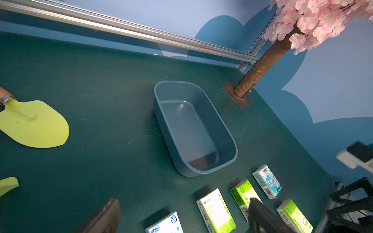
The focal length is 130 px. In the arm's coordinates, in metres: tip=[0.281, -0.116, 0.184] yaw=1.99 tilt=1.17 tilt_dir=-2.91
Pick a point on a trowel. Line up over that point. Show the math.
Trowel: pixel (34, 125)
Spot straight below the gripper: (144, 219)
Gap right in the picture ≈ -0.208 m
Gap up in the picture ≈ 0.119 m
Picture right, in the arm's axes = (cos(yaw), sin(yaw)) = (cos(1.99), sin(1.99)) = (-0.407, 0.913)
Picture up, in the arm's axes = (-sin(yaw), cos(yaw)) = (-0.913, -0.407)
Move = gap right · picture right + gap up · picture up = -0.208 · (-0.407, 0.913) + 0.119 · (-0.913, -0.407) = (-0.024, -0.238) m
Goal = tip + move = (0.281, -0.116) + (-0.024, -0.238) = (0.257, -0.354) m
Distance to move = √((-0.024)² + (-0.238)²) = 0.239 m
Lined up before the move (within 0.02 m)? 0.239 ≥ 0.02, so no
